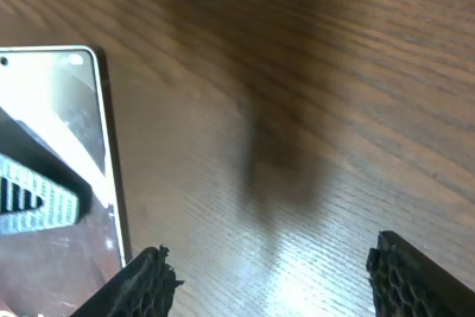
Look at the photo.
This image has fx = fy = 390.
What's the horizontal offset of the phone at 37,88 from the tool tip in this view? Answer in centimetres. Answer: 8.3 to the left
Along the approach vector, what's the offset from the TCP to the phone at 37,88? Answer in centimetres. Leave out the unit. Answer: 6.6
